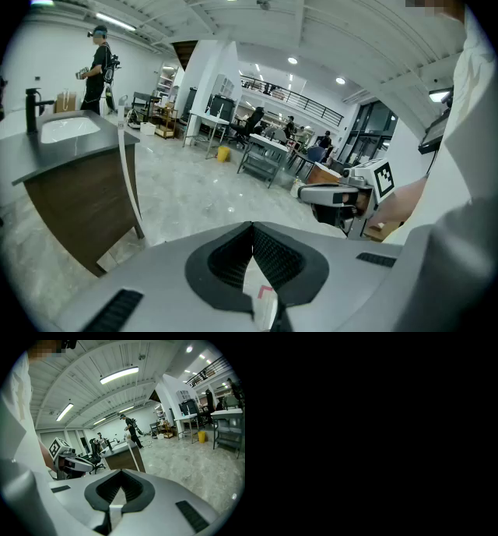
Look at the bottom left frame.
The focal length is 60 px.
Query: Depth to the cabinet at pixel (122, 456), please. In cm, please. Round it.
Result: Estimated at 73 cm.
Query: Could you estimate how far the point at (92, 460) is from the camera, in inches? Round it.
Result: The camera is 67 in from the point at (92, 460).
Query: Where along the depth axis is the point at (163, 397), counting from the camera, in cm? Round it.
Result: Close to 225 cm.
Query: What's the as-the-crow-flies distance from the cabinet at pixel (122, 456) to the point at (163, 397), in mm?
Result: I get 3563 mm.
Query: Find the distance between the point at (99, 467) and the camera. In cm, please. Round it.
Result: About 189 cm from the camera.
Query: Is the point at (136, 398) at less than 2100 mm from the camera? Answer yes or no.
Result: no
